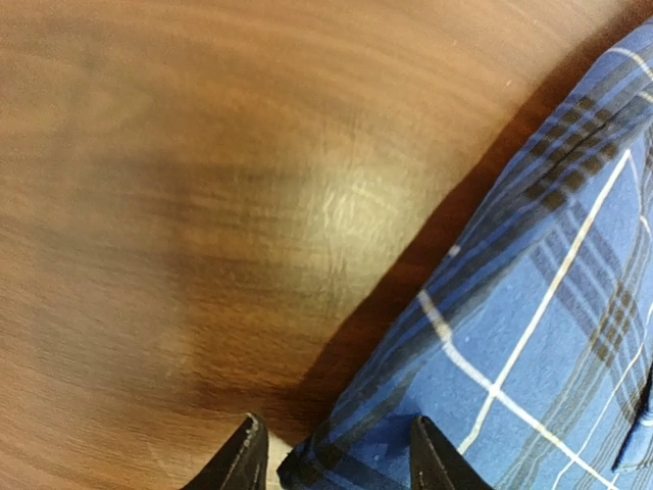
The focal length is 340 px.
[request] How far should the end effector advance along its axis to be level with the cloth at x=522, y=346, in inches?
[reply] Close to 0.9 inches.
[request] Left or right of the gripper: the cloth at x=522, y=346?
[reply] Right, that's it.
